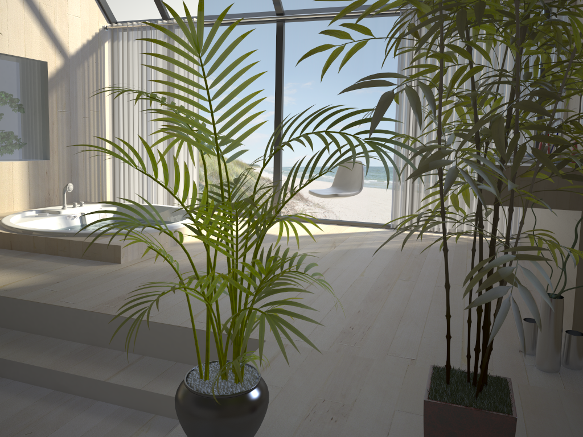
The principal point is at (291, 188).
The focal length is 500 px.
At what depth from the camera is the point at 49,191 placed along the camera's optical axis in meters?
5.09

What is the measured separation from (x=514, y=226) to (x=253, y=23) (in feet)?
10.6

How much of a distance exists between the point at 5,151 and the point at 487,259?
15.5ft

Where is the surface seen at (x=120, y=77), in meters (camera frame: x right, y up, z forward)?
(-1.94, 1.26, 5.73)

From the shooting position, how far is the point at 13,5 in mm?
4579

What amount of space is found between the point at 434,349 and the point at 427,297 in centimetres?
71

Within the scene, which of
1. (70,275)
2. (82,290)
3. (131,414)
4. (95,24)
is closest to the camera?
(131,414)

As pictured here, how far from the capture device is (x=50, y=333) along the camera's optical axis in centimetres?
256

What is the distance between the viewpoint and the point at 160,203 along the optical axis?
5.70 meters

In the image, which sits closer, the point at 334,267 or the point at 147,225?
the point at 147,225

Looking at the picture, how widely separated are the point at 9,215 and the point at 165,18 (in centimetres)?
265

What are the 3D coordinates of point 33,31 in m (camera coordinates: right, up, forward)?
(-2.45, 1.49, 4.80)

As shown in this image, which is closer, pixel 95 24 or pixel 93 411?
pixel 93 411

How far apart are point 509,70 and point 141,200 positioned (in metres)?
4.04

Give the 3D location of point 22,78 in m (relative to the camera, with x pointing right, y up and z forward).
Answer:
(-2.54, 1.04, 4.76)

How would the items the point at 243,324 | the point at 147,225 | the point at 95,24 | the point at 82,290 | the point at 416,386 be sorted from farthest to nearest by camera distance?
the point at 95,24 > the point at 82,290 > the point at 416,386 > the point at 243,324 > the point at 147,225

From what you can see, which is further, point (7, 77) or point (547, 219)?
point (7, 77)

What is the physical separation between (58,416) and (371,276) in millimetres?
1912

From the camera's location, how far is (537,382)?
1844 mm

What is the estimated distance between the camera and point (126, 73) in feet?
18.7

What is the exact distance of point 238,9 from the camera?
579 inches

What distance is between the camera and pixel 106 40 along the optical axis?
18.8ft

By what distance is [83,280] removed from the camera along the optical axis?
2974 millimetres
